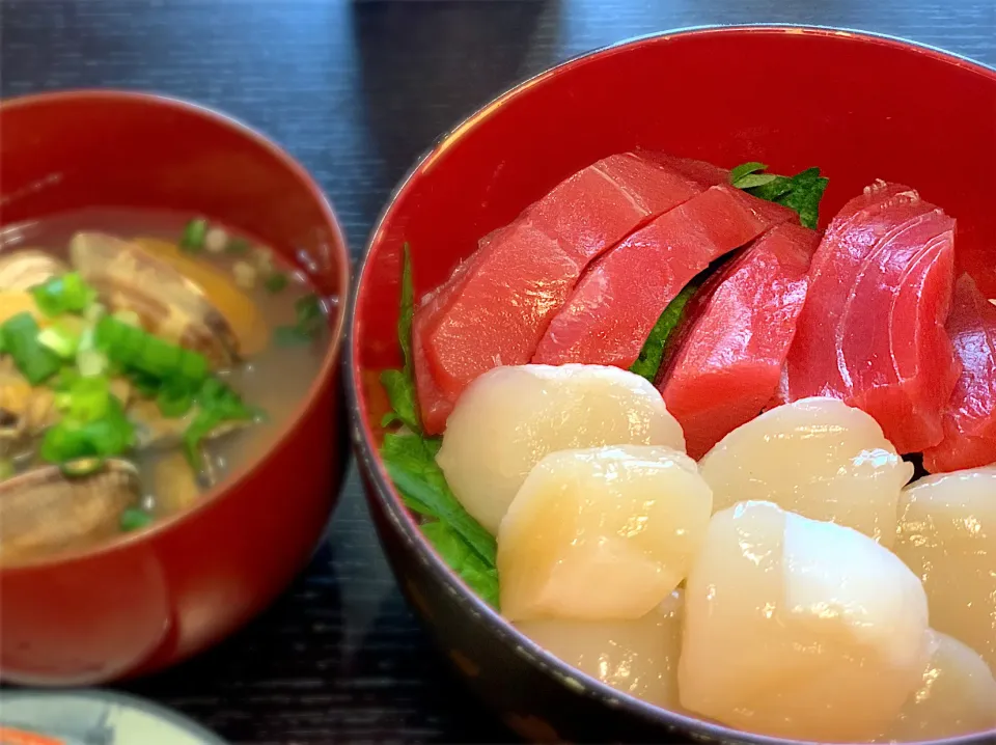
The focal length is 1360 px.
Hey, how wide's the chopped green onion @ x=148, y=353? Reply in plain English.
The true width of the chopped green onion @ x=148, y=353 is 0.007 meters.
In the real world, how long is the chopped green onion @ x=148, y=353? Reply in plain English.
Based on the photo, the length of the chopped green onion @ x=148, y=353 is estimated at 0.021 meters.
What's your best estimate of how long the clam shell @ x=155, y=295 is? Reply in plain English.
The longest side of the clam shell @ x=155, y=295 is approximately 0.037 meters.
